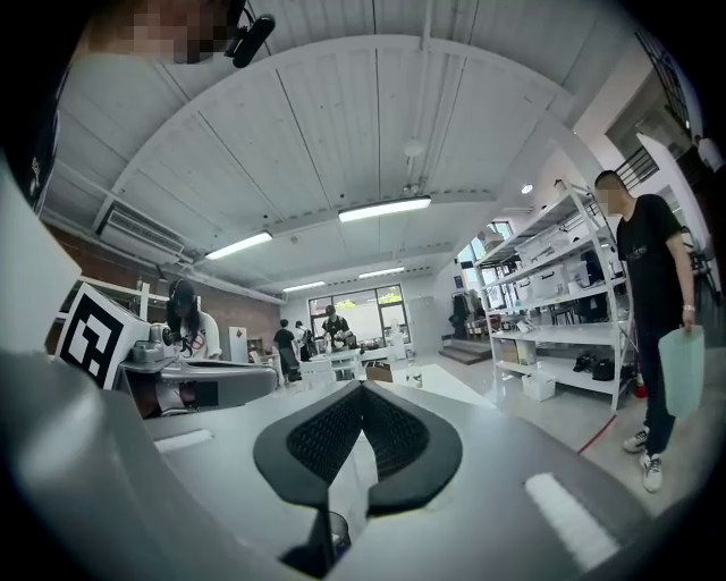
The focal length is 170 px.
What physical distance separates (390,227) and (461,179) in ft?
4.672

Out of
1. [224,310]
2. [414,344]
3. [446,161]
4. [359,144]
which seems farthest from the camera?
[414,344]

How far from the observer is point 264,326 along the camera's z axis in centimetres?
480.1

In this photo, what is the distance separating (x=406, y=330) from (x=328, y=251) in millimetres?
3272

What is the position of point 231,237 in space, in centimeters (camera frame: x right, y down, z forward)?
(-214.0, -92.7, 235.0)

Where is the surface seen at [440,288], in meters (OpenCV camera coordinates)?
(2.467, -0.172, 5.166)

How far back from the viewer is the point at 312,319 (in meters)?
5.221

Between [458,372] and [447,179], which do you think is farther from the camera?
[458,372]

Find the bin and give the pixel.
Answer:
(681, 368)

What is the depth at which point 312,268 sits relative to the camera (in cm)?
411.2

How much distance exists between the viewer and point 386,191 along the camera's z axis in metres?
2.110

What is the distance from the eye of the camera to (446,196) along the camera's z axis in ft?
7.223

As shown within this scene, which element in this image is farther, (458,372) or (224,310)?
(224,310)

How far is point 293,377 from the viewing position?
269.9 centimetres

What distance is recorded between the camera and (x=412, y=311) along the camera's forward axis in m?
5.112

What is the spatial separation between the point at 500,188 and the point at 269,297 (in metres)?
5.788

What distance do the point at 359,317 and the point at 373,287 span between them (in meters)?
1.009

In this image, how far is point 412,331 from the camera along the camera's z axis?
16.480ft
